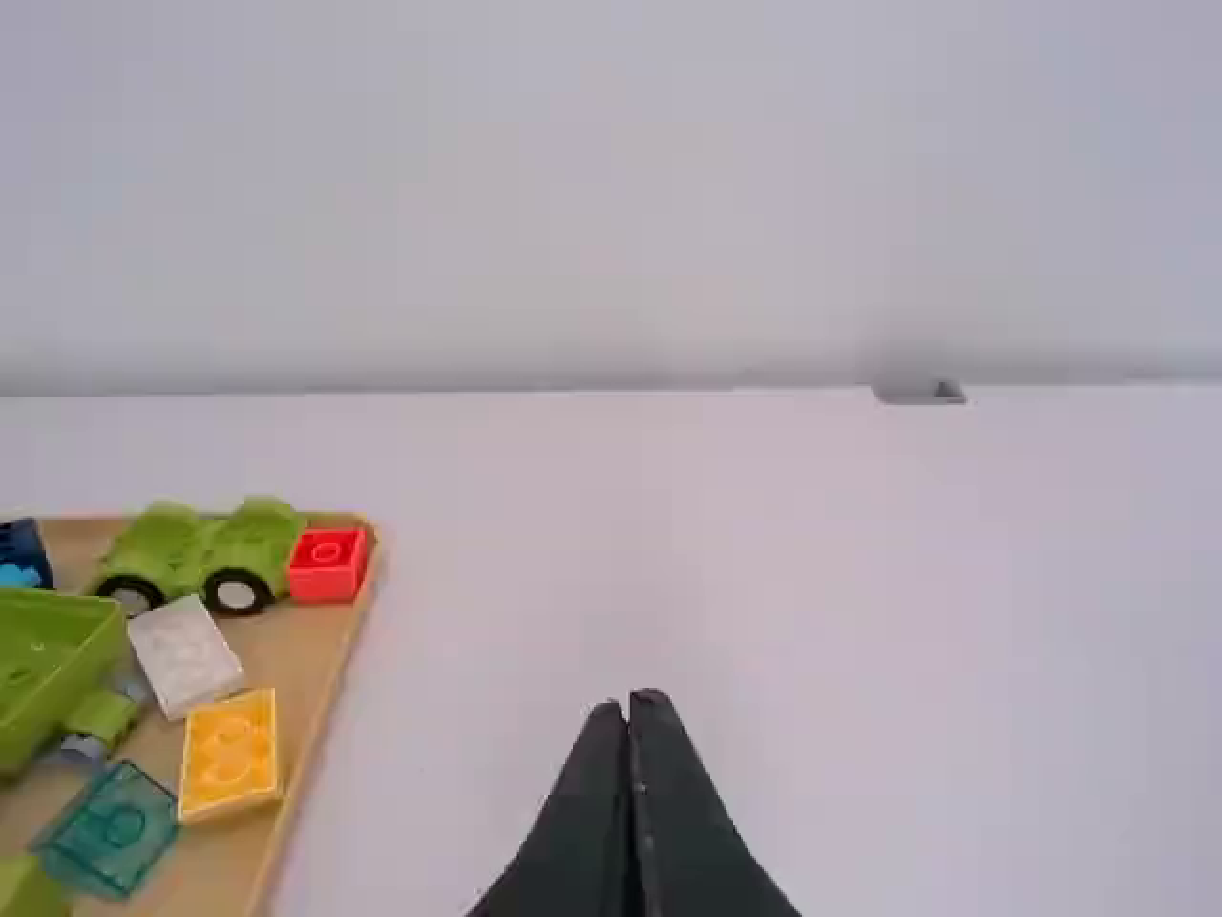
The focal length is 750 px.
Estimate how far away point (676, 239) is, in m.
0.54
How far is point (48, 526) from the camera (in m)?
0.41
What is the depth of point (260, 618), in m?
0.36
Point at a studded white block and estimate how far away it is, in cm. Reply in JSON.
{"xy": [189, 656], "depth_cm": 32.3}
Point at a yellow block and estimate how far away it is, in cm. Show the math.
Position in the image: (230, 755)
Endpoints: (181, 758), (274, 754)
Apparent size = sqrt((274 - 181)^2 + (758 - 754)^2) = 93 px
Actual size ≈ 3.3 cm
Distance from the camera = focal length * actual size / apparent size = 750 * 3.3 / 93 = 26.6 cm
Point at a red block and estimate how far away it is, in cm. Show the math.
Position in the image: (327, 562)
Endpoints: (289, 565), (367, 565)
Apparent size = 367 - 289 = 78 px
Actual size ≈ 3.6 cm
Distance from the camera = focal length * actual size / apparent size = 750 * 3.6 / 78 = 34.6 cm
